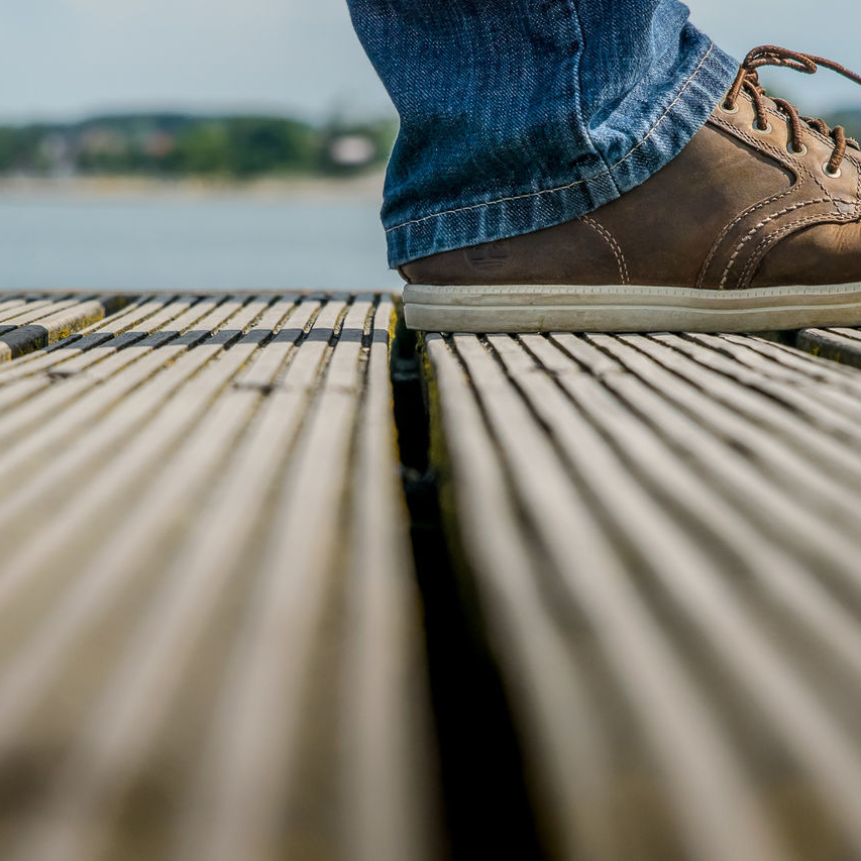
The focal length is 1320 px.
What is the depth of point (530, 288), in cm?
55.5
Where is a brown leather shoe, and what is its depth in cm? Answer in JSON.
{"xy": [769, 238], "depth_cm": 55.7}
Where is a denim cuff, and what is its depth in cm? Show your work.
Pixel: (590, 188)
Edge pixels: (392, 265), (735, 72)
Apparent size = sqrt((735 - 392)^2 + (265 - 72)^2) = 394 px
True size ≈ 16.8 cm
Depth = focal length * true size / apparent size = 1320 * 16.8 / 394 = 56.3 cm
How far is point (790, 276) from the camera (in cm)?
55.9
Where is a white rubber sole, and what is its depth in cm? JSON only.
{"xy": [758, 299], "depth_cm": 56.0}
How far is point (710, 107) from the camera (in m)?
0.565
